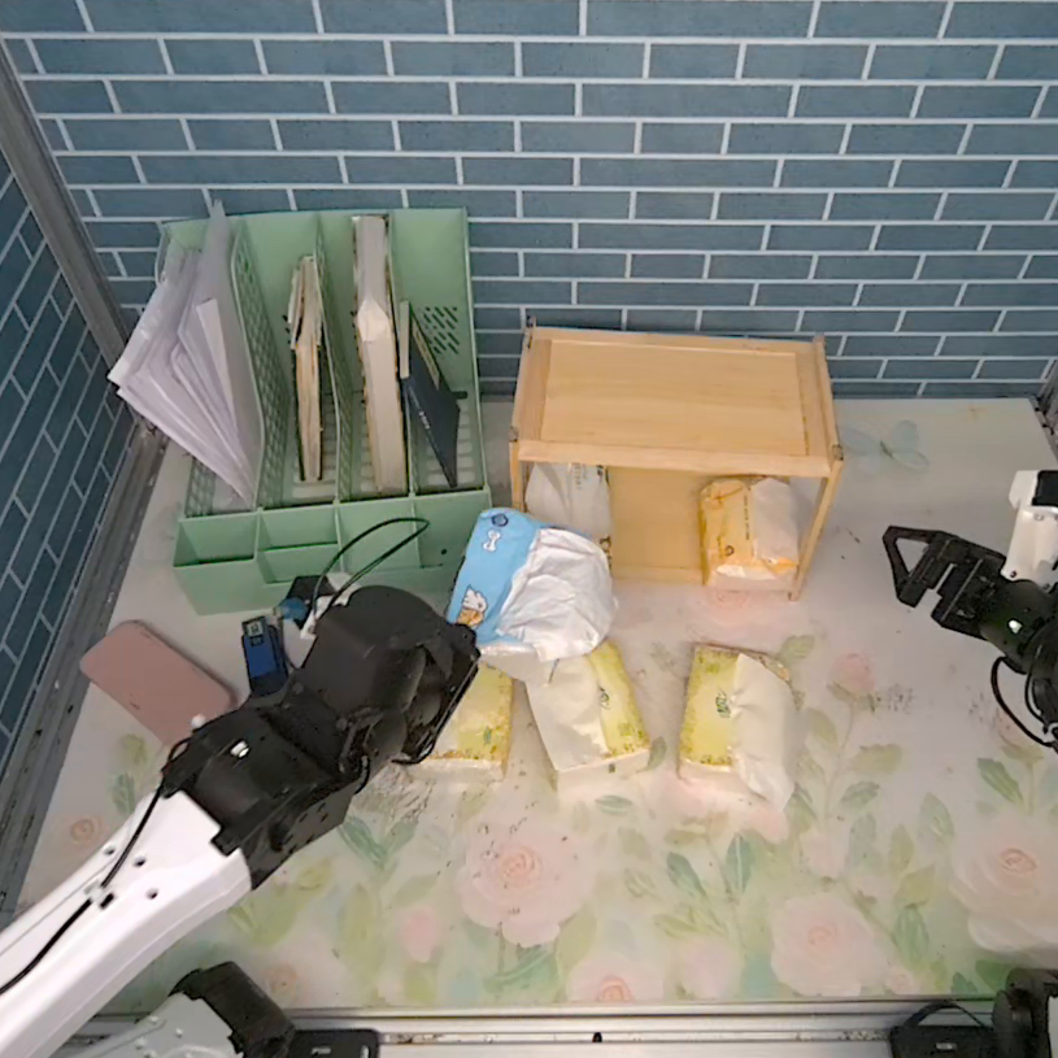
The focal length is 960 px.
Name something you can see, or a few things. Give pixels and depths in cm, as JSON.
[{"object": "white paper sheet stack", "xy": [194, 361], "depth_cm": 90.3}, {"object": "thin brown-edged book", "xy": [308, 297], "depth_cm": 103.1}, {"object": "dark blue thin book", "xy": [435, 410], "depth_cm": 104.4}]
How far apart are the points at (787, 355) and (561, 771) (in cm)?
47.5
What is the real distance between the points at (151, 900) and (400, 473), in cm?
67.2
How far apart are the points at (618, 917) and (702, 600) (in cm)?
34.4
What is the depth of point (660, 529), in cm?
104.9
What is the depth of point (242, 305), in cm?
100.7
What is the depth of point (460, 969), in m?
0.813
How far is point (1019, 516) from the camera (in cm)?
74.7
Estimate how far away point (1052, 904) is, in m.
0.845
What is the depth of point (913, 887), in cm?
85.8
